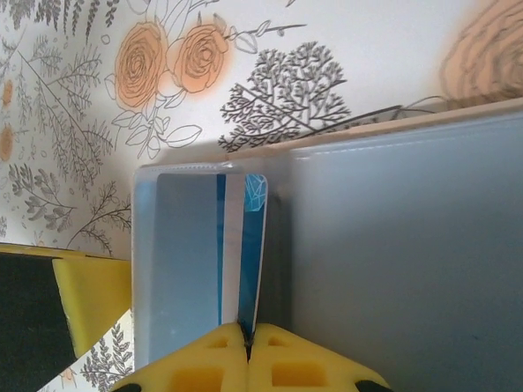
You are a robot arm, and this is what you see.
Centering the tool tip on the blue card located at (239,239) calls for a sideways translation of two millimetres to the left.
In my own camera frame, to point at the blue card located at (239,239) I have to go up.
